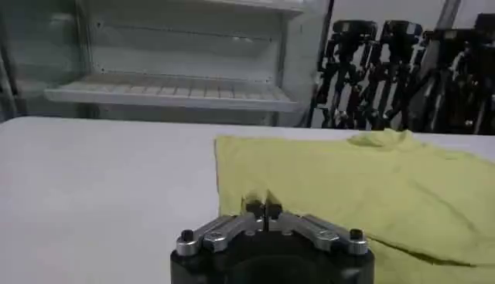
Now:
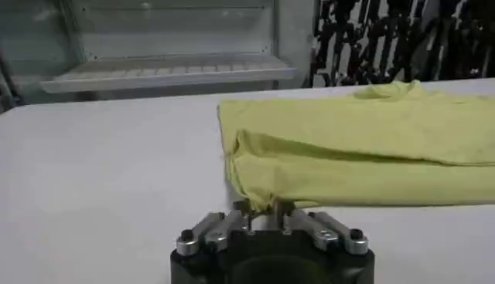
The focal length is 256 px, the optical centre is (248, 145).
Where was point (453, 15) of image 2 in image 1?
[450, 68]
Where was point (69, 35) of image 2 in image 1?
[81, 46]
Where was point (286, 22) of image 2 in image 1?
[292, 57]
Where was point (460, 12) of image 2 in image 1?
[457, 65]
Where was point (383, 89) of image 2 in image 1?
[377, 136]
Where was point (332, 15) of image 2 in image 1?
[337, 55]
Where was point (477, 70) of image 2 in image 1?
[472, 122]
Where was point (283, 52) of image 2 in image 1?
[286, 84]
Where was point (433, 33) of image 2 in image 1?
[431, 82]
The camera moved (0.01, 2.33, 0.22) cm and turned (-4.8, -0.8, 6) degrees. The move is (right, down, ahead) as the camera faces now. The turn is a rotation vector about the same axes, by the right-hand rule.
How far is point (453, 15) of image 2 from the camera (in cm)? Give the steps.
Match in image 1: (450, 68)
Lens distortion: small
Corrected for the turn = (450, 68) rotated by (4.8, 0.8, -6) degrees = (452, 21)
Disparity in y = 21 - 15 = 6 px, too small to triangulate
Depth by eye ≈ 116.9 cm
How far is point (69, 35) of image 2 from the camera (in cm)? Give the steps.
Match in image 1: (81, 46)
Lens distortion: small
Corrected for the turn = (81, 46) rotated by (4.8, 0.8, -6) degrees = (70, 40)
Disparity in y = 40 - 35 = 5 px, too small to triangulate
Depth by eye ≈ 108.8 cm
